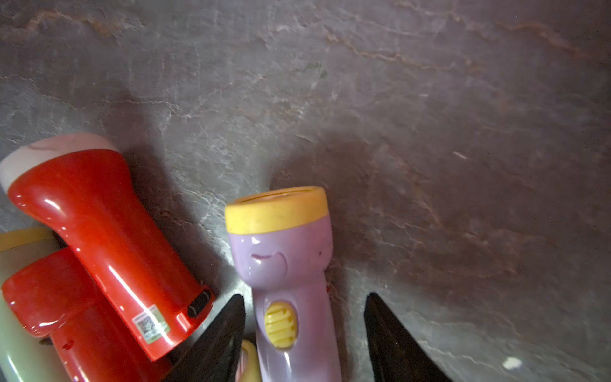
Q1. i need the depth for the spot at pixel (382, 109)
A1. About 109 millimeters from the camera.

Q2. Straight-line distance, the spot at pixel (106, 242) to the spot at pixel (160, 35)?
A2. approx 116 millimeters

Q3. Is the spot at pixel (193, 129) nearer the camera than the spot at pixel (224, 332), or is it the reverse?
A3. The spot at pixel (224, 332) is closest.

Q4. How far from the camera would you say the spot at pixel (106, 242) is?
A4. Roughly 107 millimeters.

